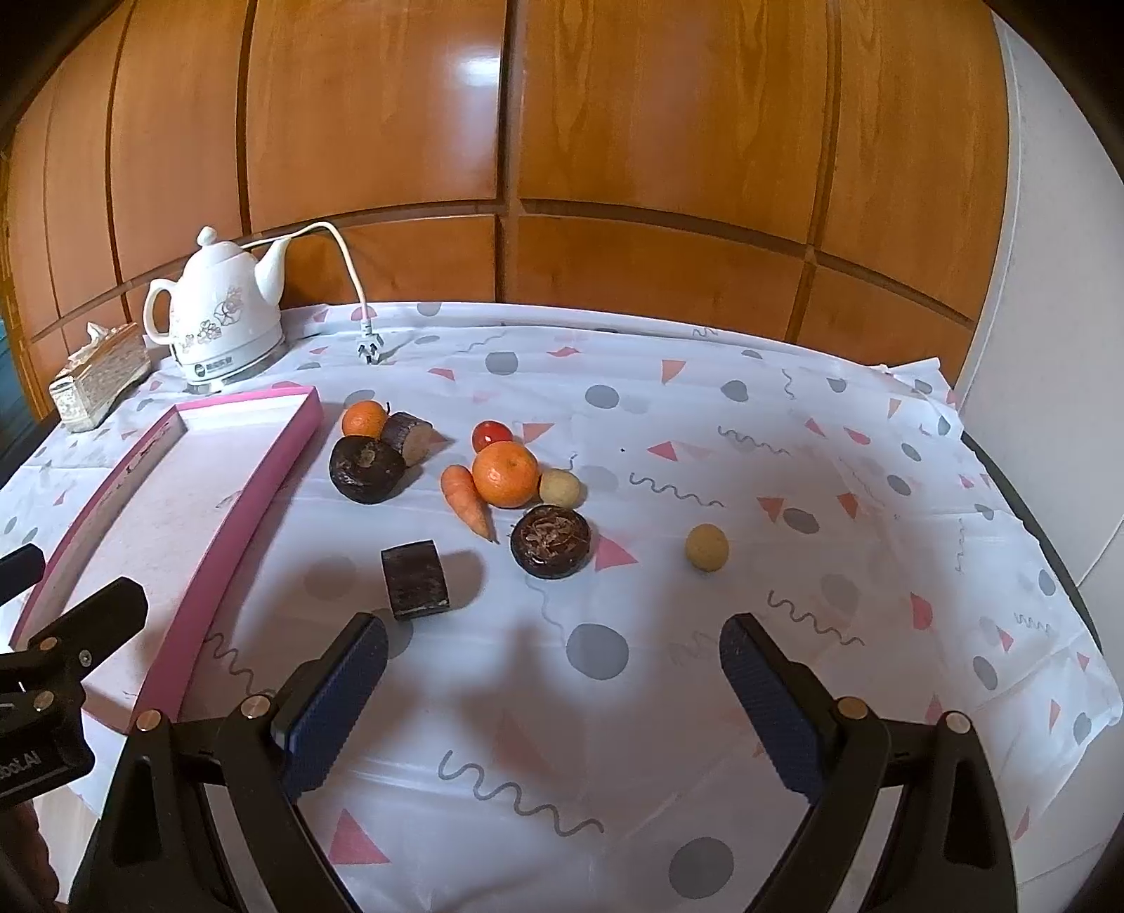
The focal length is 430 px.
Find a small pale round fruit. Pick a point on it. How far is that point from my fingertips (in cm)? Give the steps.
Where the fingertips would meet: pixel (557, 609), depth ≈ 12.9 cm
Small pale round fruit: pixel (561, 489), depth ≈ 26.0 cm
Forward = object depth − fingertip depth = 26.0 − 12.9 = 13.1 cm
Right of the fingertips ≈ 0.4 cm
Down from the fingertips ≈ -3.7 cm
Straight-line distance = √(forward² + right² + down²) = √(13.1² + 0.4² + (-3.7)²) = 13.6 cm
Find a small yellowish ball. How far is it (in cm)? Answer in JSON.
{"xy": [707, 546], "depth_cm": 23.2}
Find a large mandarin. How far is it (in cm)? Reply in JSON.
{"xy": [505, 475], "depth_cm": 25.1}
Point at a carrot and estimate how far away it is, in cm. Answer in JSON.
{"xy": [466, 501], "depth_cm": 25.0}
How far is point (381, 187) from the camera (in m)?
0.395
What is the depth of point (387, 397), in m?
0.351
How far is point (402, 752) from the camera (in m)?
0.146
